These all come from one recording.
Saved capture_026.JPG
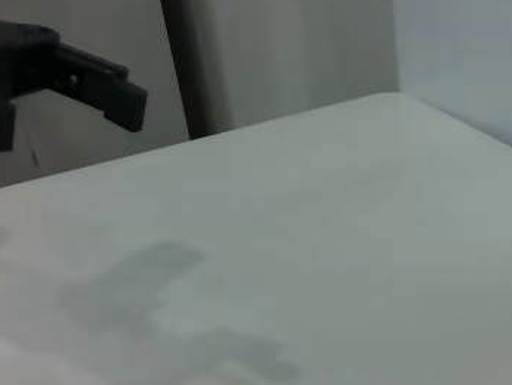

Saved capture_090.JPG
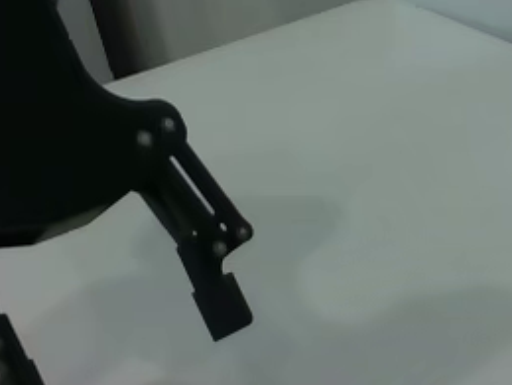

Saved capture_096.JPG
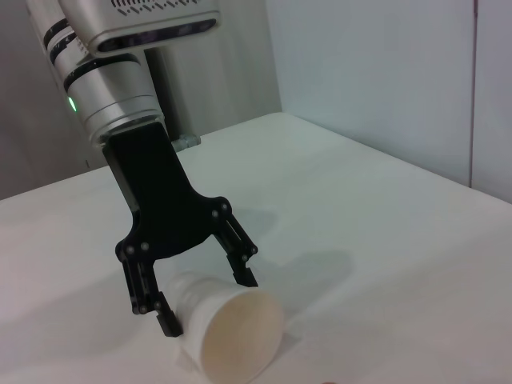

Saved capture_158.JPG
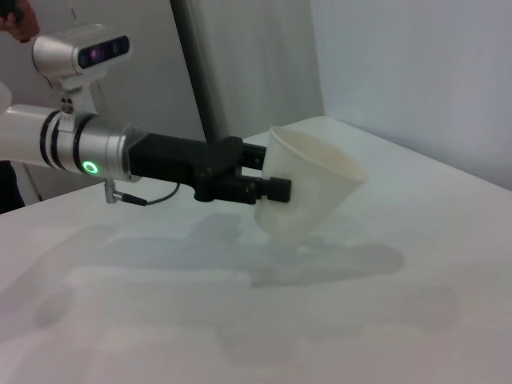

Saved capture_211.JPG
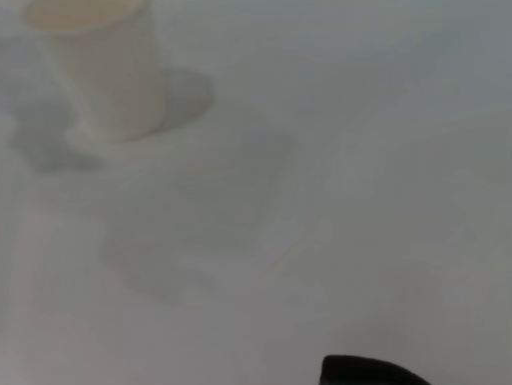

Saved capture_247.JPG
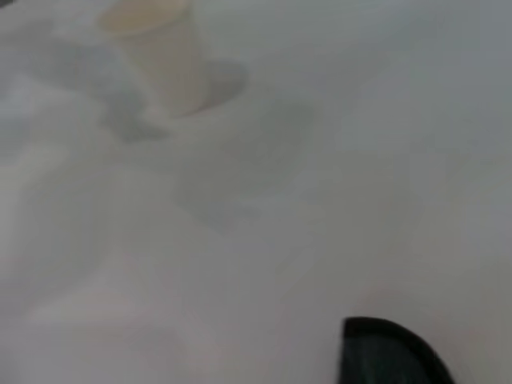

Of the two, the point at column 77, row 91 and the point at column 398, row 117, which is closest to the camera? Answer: The point at column 398, row 117.
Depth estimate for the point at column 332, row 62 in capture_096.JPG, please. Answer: 28 inches.
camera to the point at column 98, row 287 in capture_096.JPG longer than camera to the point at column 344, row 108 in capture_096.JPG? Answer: No.
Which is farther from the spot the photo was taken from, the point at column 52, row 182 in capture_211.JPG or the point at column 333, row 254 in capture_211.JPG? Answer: The point at column 52, row 182 in capture_211.JPG.
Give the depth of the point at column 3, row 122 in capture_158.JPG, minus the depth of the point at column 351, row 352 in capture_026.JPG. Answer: -4 inches.
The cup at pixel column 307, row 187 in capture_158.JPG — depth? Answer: 16 inches.
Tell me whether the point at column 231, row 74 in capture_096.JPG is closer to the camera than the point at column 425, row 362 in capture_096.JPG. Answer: No.
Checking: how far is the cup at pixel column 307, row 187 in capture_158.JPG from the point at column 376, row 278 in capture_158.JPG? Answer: 5 inches.
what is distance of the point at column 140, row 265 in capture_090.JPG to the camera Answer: 24 inches.
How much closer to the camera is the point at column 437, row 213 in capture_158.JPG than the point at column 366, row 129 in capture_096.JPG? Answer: 6 inches.
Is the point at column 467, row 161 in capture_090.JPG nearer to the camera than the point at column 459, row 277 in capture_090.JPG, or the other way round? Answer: The point at column 459, row 277 in capture_090.JPG.
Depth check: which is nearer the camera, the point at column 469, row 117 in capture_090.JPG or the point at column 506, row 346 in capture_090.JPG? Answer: The point at column 506, row 346 in capture_090.JPG.
